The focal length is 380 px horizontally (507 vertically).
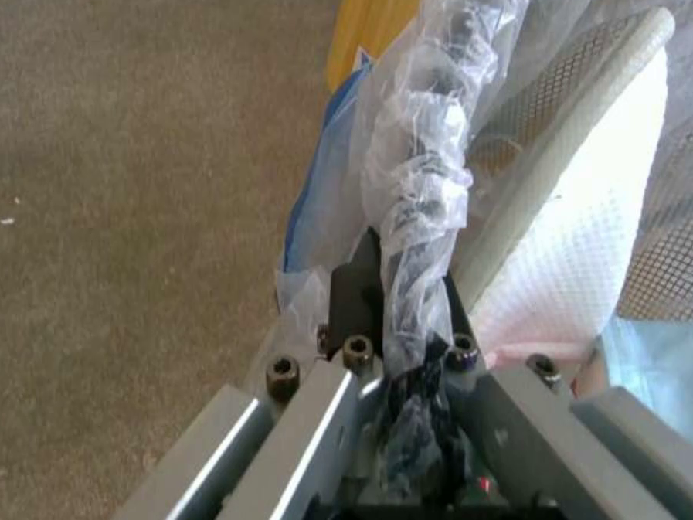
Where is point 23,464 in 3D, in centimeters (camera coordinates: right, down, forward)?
(-30.9, 14.7, 36.0)

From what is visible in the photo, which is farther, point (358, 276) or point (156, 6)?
point (156, 6)

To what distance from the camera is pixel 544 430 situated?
0.073 m

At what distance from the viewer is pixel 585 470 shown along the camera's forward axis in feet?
0.215

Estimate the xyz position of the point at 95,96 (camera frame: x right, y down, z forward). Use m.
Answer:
(-0.365, -0.179, 0.547)

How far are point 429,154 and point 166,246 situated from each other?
460mm

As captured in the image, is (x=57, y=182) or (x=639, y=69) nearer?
(x=639, y=69)

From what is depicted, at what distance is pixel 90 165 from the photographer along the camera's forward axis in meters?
0.502

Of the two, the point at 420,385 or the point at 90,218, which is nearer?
the point at 420,385

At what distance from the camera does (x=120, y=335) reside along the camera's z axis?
1.420 feet

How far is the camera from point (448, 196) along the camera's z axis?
0.112 m

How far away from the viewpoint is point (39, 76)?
1.743 feet

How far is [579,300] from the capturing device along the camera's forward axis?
0.583 feet

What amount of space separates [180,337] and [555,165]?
0.425 metres

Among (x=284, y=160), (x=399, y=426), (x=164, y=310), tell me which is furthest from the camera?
(x=284, y=160)

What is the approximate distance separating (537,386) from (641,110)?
4.99 inches

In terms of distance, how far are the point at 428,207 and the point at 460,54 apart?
39 mm

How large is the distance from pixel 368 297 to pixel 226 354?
0.388 metres

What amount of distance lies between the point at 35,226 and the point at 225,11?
0.436 metres

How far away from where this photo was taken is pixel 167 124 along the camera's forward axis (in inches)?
22.36

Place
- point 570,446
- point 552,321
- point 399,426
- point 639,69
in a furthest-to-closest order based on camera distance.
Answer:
point 552,321, point 639,69, point 399,426, point 570,446

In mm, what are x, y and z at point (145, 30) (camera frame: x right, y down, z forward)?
(-334, -287, 626)

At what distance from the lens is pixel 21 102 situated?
0.508 m
